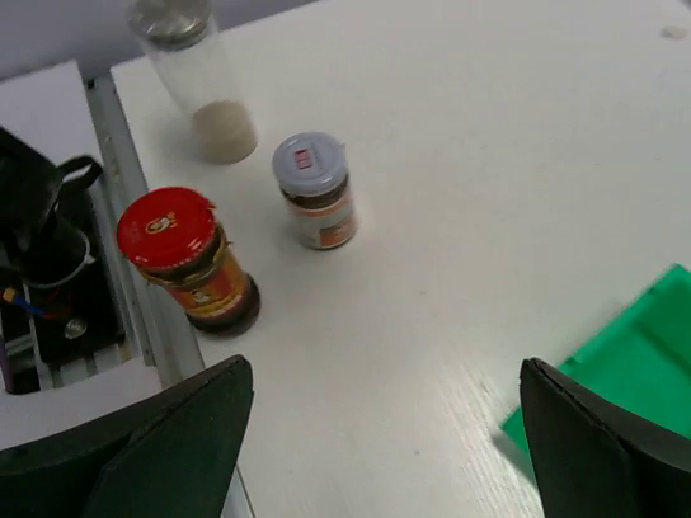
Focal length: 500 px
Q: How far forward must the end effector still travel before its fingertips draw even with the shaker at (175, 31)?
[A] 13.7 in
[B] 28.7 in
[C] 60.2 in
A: [A] 13.7 in
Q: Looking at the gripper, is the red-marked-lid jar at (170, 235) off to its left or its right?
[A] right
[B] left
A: [B] left
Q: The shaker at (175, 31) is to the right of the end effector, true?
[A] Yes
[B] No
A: [B] No
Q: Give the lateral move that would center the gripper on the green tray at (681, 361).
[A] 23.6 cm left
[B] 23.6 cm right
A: [B] 23.6 cm right
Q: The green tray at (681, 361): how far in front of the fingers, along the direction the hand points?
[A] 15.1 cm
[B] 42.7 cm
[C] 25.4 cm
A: [A] 15.1 cm
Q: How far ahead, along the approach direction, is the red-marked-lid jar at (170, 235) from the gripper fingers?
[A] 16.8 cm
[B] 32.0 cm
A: [A] 16.8 cm
